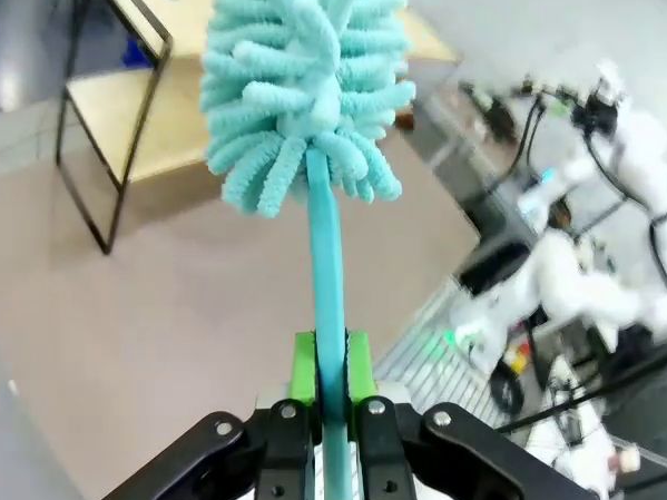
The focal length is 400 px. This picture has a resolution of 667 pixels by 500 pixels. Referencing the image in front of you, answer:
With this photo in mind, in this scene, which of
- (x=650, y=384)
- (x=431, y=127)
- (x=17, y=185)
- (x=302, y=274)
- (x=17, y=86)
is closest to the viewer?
(x=17, y=185)

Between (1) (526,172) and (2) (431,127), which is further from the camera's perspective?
(2) (431,127)

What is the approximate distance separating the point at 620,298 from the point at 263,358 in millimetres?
911

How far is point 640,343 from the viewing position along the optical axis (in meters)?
2.36

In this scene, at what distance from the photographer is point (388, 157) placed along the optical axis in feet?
3.73

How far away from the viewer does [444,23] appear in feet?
10.82

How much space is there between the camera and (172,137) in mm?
512

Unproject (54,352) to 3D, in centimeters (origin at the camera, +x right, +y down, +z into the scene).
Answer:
(-36.3, 13.0, 42.3)

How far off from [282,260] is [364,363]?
0.61 meters

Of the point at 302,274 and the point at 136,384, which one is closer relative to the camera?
the point at 136,384

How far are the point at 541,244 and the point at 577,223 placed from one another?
188.9 cm

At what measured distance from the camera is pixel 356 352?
0.13 m

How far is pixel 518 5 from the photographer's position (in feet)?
9.34

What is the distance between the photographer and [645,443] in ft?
7.30

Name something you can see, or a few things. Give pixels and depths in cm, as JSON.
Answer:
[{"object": "teal chenille duster", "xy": [305, 88], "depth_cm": 11.9}, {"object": "shelves", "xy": [111, 105], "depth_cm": 47.6}]

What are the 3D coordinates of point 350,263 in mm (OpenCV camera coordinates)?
(34, 27, 824)

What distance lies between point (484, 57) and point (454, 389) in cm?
327.6

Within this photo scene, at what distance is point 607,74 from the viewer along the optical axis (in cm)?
71.0
